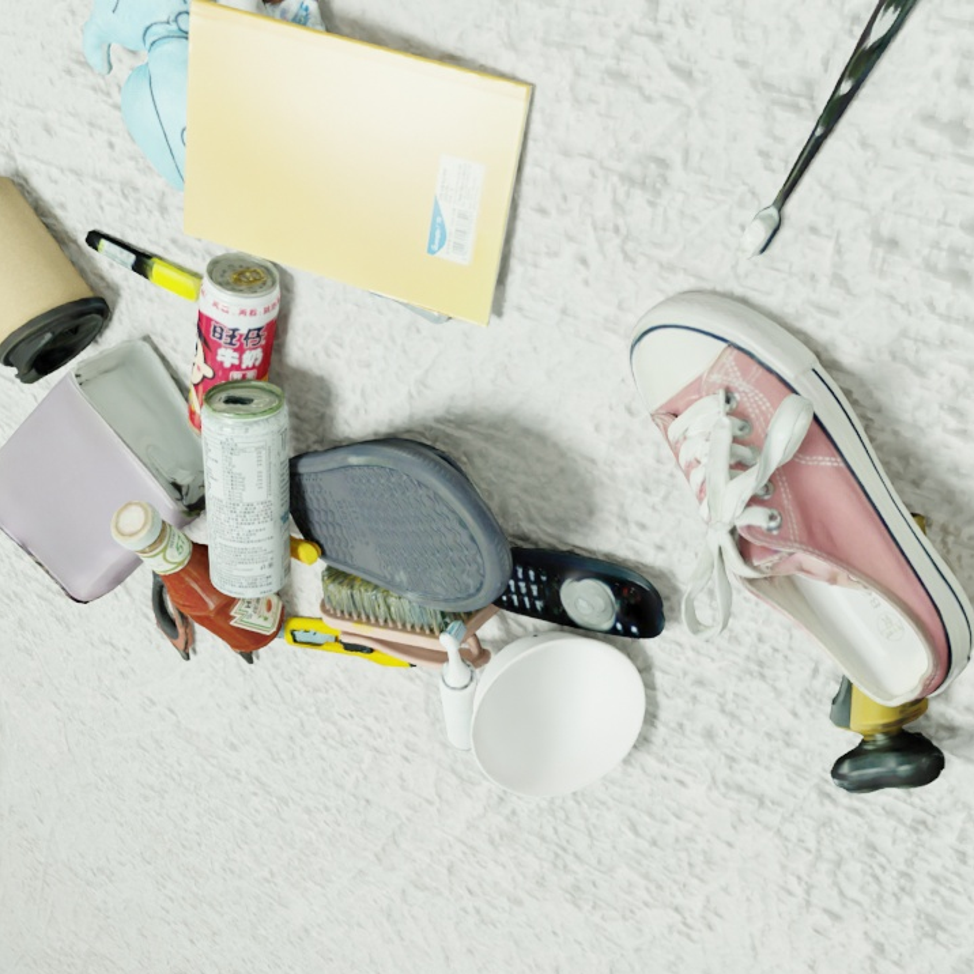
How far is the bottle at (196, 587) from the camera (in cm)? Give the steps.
Edges: (111, 521), (276, 638)
Real size parallel to the image plane ≈ 15.2 cm
Size in the image = √((276 - 111)² + (638 - 521)²) = 202 px
Focal length ≈ 1250 px
Distance from the camera = focal length × real size / size in the image = 1250 × 15.2 / 202 = 94.1 cm
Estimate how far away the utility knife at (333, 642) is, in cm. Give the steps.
Edges: (282, 635), (411, 663)
Real size parallel to the image plane ≈ 10.4 cm
Size in the image = √((411 - 282)² + (663 - 635)²) = 132 px
Distance from the camera = focal length × real size / size in the image = 1250 × 10.4 / 132 = 98.5 cm
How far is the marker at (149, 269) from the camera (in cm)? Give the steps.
Edges: (85, 237), (199, 290)
Real size parallel to the image plane ≈ 9.2 cm
Size in the image = √((199 - 85)² + (290 - 237)²) = 126 px
Distance from the camera = focal length × real size / size in the image = 1250 × 9.2 / 126 = 91.3 cm
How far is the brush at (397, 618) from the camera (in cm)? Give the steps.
Edges: (320, 612), (489, 653)
Real size parallel to the image plane ≈ 12.4 cm
Size in the image = √((489 - 320)² + (653 - 612)²) = 174 px
Distance from the camera = focal length × real size / size in the image = 1250 × 12.4 / 174 = 89.1 cm
